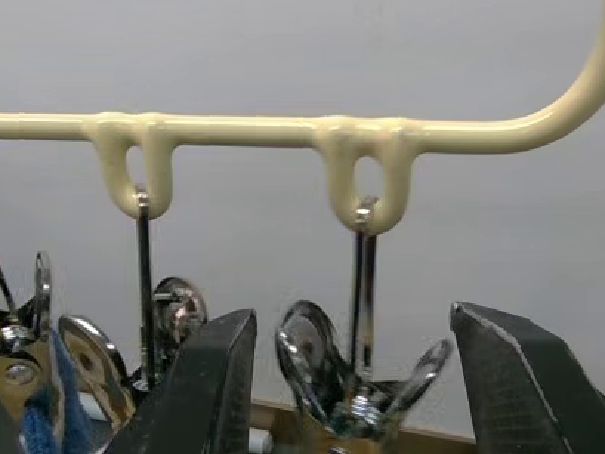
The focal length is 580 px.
Query: Okay, the end clip @ 346,450 versus the spot at 212,450: which one's closer to the camera?
[1] the spot at 212,450
[2] the end clip @ 346,450
Result: 1
Query: At what distance from the camera does the spot at 548,445 appear?
[1] 66 mm
[2] 137 mm
Result: 1
Query: Compared with the spot at 349,151, is the spot at 485,357 closer to the camera?
[1] Yes
[2] No
Result: 1
Query: What is the depth value of the spot at 583,383?
[1] 71 mm
[2] 40 mm
[3] 23 mm
Result: 1
Query: Camera-to-spot at 240,323 range?
[1] 181 mm
[2] 688 mm
[3] 93 mm
[4] 353 mm
Result: 3
Query: Report the depth value at the spot at 194,450.
[1] 94 mm
[2] 64 mm
Result: 2
